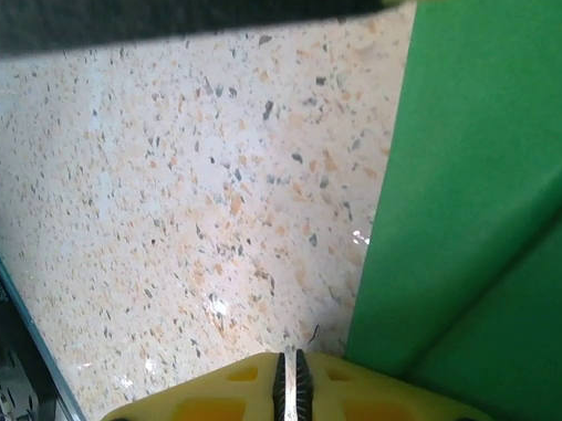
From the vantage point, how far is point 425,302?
0.070m

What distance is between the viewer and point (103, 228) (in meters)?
0.162

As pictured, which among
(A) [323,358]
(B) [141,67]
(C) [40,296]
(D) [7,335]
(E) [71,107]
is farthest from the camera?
(D) [7,335]

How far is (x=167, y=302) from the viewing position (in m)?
0.136

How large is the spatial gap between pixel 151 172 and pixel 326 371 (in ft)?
0.269

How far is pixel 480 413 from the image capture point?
6.3 cm

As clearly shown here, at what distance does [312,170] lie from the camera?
86 mm

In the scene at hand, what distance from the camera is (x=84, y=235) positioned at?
176mm

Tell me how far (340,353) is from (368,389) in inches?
0.70

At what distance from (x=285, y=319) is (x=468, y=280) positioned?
0.047 m

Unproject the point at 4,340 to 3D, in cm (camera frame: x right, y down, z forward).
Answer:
(-17.6, 8.3, 27.4)

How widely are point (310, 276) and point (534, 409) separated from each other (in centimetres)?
4.5

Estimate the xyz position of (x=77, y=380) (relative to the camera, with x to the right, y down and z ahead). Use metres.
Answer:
(-0.100, 0.084, 0.213)

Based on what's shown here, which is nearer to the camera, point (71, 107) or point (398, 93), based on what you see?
point (398, 93)

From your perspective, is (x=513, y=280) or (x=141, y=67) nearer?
(x=513, y=280)

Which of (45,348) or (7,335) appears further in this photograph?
(7,335)

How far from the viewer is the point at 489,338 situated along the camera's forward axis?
0.064 m

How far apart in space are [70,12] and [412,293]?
0.062 meters

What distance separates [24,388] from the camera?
10.08 inches

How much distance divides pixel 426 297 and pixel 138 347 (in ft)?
0.397

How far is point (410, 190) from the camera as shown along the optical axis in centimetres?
6.9

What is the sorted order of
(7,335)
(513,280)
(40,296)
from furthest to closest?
1. (7,335)
2. (40,296)
3. (513,280)

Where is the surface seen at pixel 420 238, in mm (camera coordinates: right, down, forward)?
(22, 4, 69)
